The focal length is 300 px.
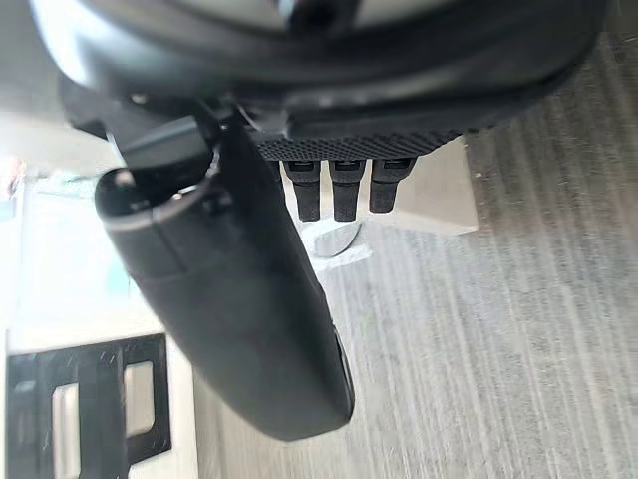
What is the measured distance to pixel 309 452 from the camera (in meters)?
0.97

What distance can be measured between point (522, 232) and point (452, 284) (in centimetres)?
17.4

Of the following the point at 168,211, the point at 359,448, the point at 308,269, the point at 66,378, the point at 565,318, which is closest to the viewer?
the point at 168,211

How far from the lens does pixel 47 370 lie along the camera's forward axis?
120.5 centimetres

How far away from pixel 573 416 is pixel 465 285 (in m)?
0.28

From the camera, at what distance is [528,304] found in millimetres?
564

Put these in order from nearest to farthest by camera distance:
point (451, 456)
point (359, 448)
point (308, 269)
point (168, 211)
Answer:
point (168, 211) < point (308, 269) < point (451, 456) < point (359, 448)

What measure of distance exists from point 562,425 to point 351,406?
659 mm

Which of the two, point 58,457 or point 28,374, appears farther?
point 28,374

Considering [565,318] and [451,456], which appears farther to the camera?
[451,456]

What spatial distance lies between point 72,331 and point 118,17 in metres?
1.70

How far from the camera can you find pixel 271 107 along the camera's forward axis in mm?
54

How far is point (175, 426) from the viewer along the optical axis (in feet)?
4.84

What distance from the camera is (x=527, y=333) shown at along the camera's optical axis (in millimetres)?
564

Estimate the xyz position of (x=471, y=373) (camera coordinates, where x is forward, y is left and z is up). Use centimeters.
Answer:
(63.3, -30.5, -26.6)

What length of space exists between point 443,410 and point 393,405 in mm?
131

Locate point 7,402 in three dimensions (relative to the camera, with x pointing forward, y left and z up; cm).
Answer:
(109.6, 118.6, -58.3)

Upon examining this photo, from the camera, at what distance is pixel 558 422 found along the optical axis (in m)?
0.53

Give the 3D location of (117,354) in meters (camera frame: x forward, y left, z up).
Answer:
(1.133, 0.776, -0.406)

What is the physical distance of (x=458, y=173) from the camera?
58.4 centimetres

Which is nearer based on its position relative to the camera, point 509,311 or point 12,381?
point 509,311

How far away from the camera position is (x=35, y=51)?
0.14 metres

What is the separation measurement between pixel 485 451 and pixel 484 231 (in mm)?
443
